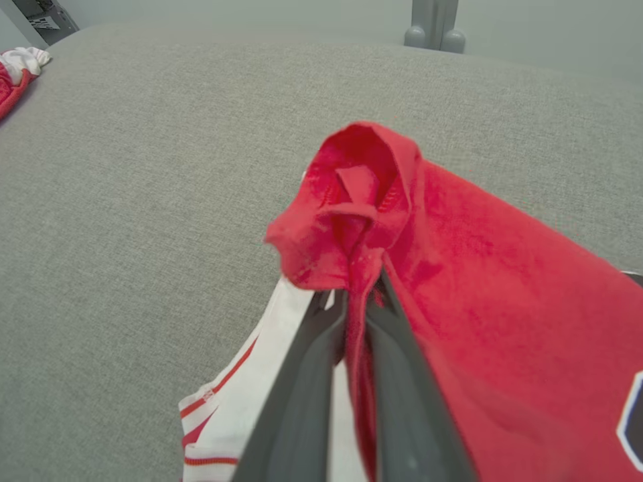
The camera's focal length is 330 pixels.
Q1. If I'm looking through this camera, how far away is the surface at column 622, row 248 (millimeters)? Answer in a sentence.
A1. In this image, the depth of the surface at column 622, row 248 is roughly 186 mm.

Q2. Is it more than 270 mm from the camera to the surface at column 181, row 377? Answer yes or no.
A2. No

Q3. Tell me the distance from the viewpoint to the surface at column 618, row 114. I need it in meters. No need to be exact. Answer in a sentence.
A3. In this image, the depth of the surface at column 618, row 114 is roughly 0.25 m.

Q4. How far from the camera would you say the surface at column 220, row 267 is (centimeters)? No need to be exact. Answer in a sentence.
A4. The estimated depth of the surface at column 220, row 267 from the camera is 22 cm.

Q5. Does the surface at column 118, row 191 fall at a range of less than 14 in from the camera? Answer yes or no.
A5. Yes

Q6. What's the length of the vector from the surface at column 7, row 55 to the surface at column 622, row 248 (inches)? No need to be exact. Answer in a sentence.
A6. The vector from the surface at column 7, row 55 to the surface at column 622, row 248 has a length of 25 in.

